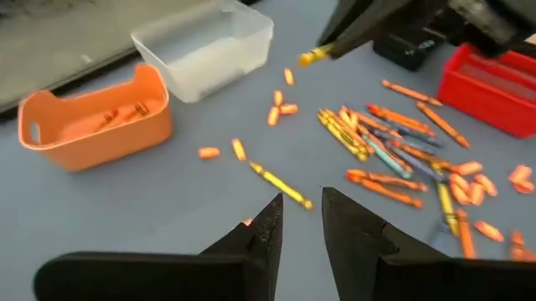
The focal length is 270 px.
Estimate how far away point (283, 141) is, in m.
0.36
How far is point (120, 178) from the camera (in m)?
0.32
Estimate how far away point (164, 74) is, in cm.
37.1
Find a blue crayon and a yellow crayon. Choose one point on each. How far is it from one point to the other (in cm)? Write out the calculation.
Blue crayon: pixel (408, 158), depth ~ 34.4 cm
Yellow crayon: pixel (266, 175), depth ~ 32.3 cm
Gap in the image plane ~ 18.1 cm
Depth gap = 34.4 - 32.3 = 2.1 cm
Straight-line distance = sqrt(gap in the image plane**2 + depth gap**2) = sqrt(18.1**2 + 2.1**2) = 18.2 cm
